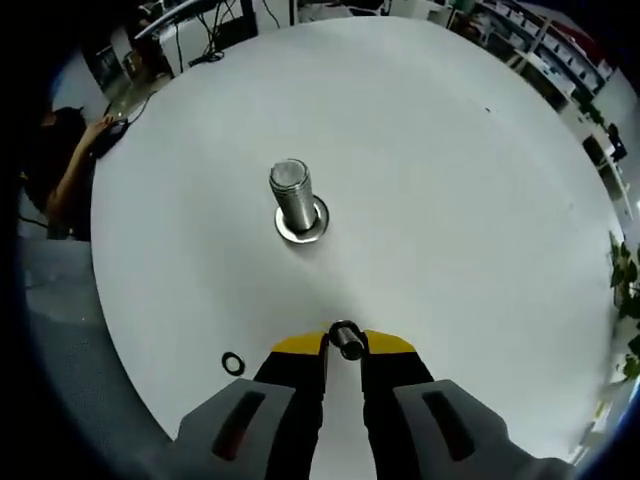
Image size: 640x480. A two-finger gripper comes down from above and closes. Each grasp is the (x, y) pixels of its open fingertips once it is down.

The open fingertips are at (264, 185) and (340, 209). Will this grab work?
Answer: Yes

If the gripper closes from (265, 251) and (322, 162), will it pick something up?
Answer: Yes

